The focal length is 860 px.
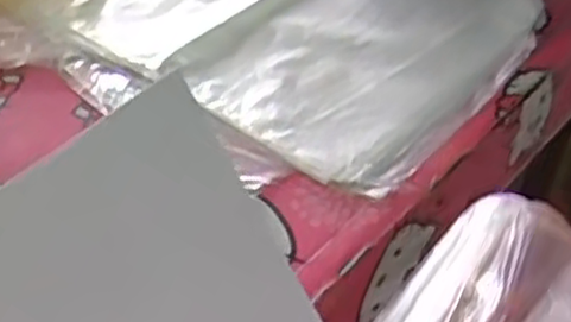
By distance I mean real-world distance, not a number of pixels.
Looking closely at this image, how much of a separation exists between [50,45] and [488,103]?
0.345m

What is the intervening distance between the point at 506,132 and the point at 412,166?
3.41 inches

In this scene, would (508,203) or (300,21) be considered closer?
(508,203)

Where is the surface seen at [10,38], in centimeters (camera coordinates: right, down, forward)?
(-22.9, -10.2, 70.6)

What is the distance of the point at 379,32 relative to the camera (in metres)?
0.680

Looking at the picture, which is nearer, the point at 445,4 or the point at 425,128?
the point at 425,128

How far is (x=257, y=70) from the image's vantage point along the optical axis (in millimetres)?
655

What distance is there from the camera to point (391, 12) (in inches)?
27.43

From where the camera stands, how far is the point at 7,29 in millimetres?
718

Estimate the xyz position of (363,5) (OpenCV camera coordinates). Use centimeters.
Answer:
(6.3, -12.6, 69.6)

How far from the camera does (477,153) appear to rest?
1.955ft

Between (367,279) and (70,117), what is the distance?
25.5 cm

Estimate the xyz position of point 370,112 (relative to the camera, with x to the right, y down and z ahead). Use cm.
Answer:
(6.0, -3.5, 61.2)

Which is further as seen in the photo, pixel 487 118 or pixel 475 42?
pixel 475 42

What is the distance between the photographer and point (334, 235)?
536 mm

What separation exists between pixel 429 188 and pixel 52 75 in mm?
304

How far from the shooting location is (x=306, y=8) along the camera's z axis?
69.0cm

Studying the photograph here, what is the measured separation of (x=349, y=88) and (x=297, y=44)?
0.207ft

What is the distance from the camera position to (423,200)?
0.555 metres

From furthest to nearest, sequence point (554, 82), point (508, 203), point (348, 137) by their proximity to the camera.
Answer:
point (554, 82), point (348, 137), point (508, 203)

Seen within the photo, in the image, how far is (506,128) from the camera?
0.617 metres

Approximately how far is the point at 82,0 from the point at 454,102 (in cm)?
34.2

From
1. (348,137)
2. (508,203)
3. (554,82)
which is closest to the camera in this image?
(508,203)
